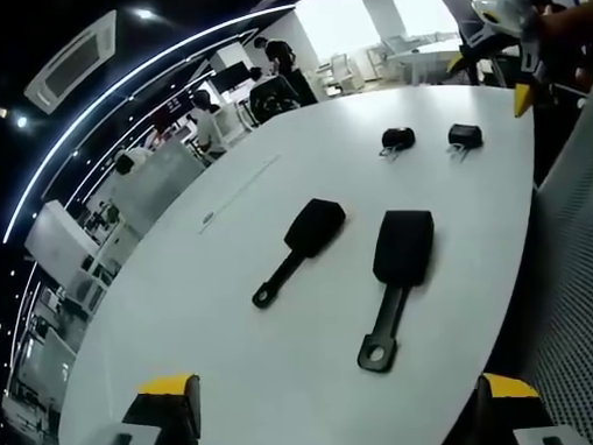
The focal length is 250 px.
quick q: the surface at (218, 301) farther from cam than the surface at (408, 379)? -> yep
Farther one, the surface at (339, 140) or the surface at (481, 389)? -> the surface at (339, 140)
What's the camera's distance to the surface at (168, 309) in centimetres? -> 37.9 cm
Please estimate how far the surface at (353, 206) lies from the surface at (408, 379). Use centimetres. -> 22.0 cm
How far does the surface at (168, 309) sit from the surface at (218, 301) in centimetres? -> 14.3 cm
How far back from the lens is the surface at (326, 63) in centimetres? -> 396.6 cm
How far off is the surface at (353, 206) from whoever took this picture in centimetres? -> 31.3 cm
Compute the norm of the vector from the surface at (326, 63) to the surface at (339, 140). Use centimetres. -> 451.8 cm
